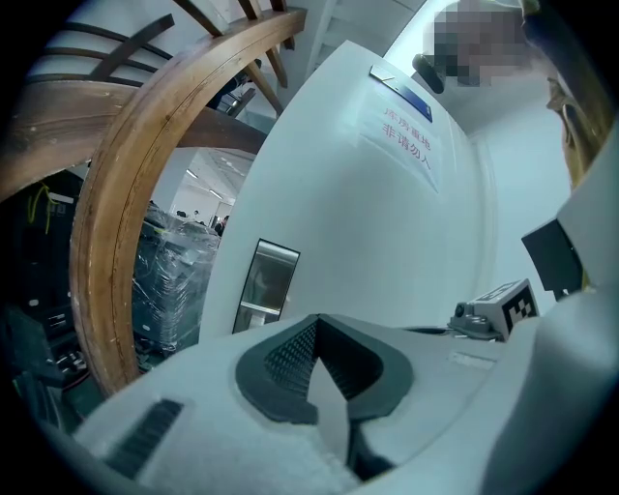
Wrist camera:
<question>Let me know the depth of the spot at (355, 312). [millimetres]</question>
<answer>259mm</answer>
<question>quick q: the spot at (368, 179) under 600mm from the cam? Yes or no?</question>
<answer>yes</answer>
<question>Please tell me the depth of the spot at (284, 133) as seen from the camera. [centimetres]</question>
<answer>23.2cm</answer>
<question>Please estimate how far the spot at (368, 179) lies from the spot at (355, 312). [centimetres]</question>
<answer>26.4cm</answer>
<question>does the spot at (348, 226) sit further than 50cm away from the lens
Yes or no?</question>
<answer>no</answer>
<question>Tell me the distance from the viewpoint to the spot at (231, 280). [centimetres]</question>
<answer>21.1cm</answer>
